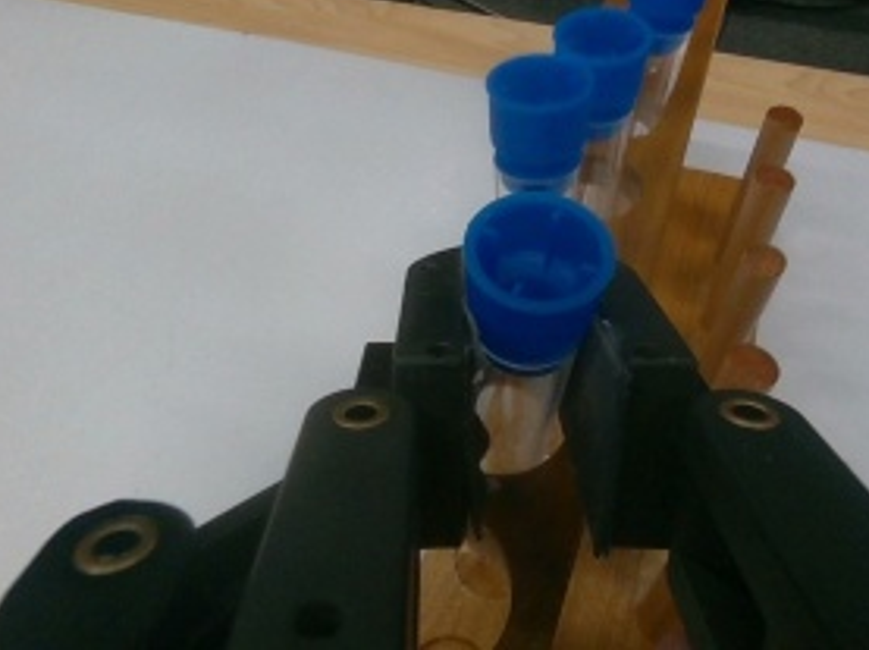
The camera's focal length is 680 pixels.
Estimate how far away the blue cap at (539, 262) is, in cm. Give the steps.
True span ≈ 2.1 cm
Edges: (539, 193), (539, 372)
Span in pixels = 372 - 193 = 179 px
Distance from the camera = focal length * true span / span in pixels = 680 * 2.1 / 179 = 8.0 cm
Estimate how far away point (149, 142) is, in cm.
31.5
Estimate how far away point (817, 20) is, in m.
1.571
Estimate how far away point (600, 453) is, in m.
0.080
